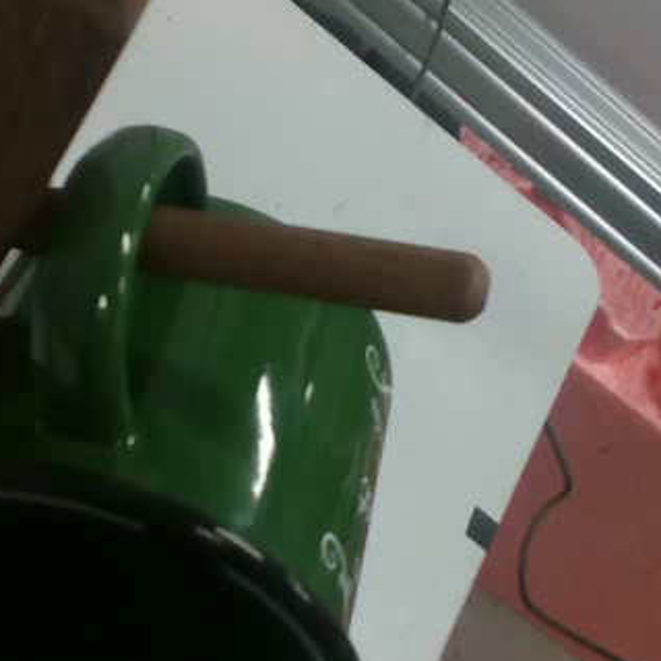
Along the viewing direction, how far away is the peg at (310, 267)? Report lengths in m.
0.164 m.

